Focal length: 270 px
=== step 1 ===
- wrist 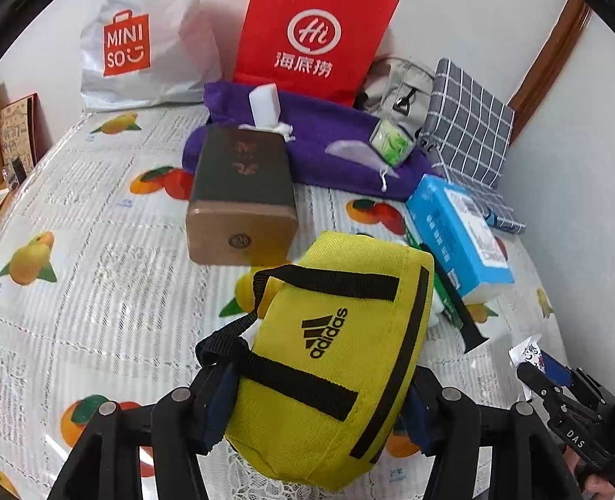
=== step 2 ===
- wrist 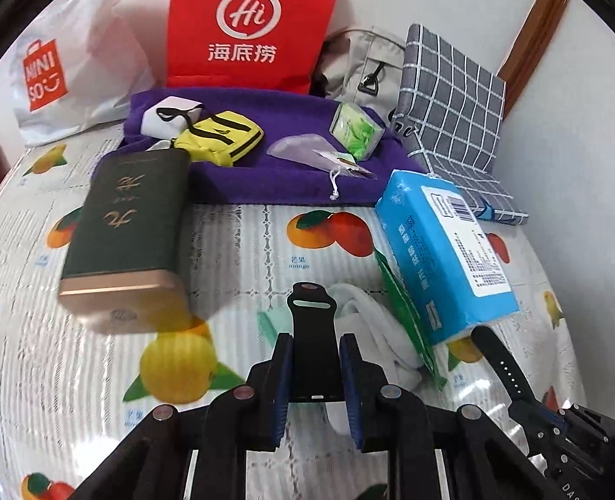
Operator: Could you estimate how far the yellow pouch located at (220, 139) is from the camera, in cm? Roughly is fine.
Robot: 23cm.
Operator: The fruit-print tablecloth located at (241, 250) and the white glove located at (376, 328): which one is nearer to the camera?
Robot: The white glove.
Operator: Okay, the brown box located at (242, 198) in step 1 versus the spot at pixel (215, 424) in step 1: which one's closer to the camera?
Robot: The spot at pixel (215, 424) in step 1.
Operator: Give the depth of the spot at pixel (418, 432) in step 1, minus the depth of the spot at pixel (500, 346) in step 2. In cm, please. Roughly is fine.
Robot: -8cm.
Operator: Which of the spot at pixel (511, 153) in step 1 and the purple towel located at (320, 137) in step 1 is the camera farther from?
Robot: The spot at pixel (511, 153) in step 1.
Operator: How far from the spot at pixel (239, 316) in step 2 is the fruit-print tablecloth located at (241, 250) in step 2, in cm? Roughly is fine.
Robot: 6cm.
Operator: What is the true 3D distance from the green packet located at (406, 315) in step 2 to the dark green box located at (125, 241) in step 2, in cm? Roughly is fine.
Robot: 19cm.
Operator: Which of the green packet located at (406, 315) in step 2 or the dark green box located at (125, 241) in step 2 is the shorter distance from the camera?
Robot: The dark green box.
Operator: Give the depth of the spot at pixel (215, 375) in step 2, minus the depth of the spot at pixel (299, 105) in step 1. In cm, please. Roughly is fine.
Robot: -26cm.
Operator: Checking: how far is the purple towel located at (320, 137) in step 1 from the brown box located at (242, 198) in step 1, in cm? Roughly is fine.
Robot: 26cm.
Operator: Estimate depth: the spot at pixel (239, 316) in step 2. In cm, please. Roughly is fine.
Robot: 18cm.
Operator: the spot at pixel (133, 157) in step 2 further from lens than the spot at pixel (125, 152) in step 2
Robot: No.
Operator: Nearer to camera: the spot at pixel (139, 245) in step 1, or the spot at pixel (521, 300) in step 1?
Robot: The spot at pixel (139, 245) in step 1.
